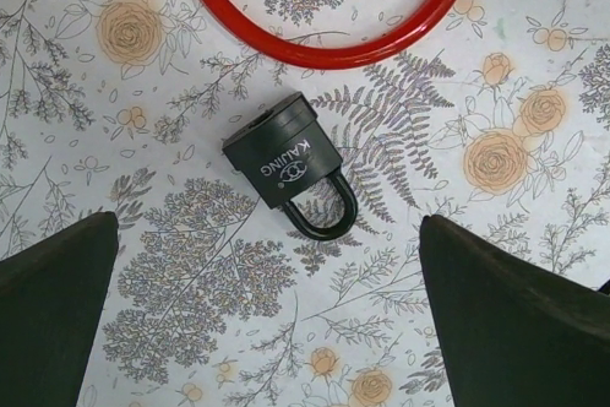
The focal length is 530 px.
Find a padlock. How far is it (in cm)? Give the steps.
Pixel: (282, 152)
Edge pixels: (265, 200), (336, 150)
Span in the image = sqrt((336 - 265)^2 + (200 - 150)^2) = 87 px
Physical span ≈ 5.1 cm
Distance = focal length * physical span / span in the image = 530 * 5.1 / 87 = 31.1 cm
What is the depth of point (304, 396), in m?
0.36
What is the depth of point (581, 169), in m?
0.33
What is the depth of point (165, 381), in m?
0.36
